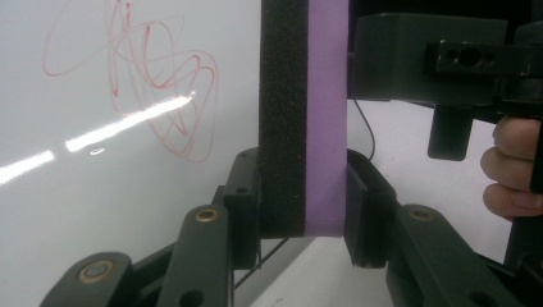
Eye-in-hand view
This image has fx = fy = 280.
What's the depth of the point at 118,157 in this frame? Report lengths in inches. Leave out the unit.

6.8

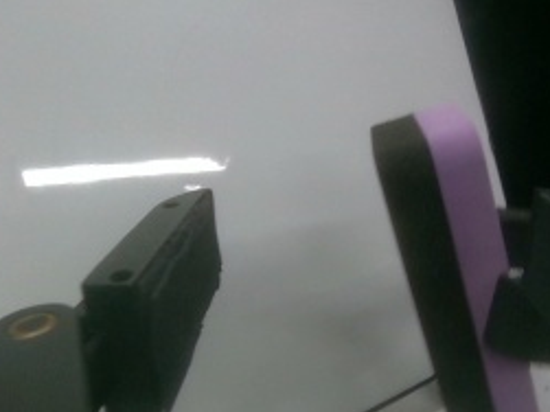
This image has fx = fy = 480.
What's the depth of the point at 49,38 in this frame? Report lengths in inches. Leave out the unit.

7.8

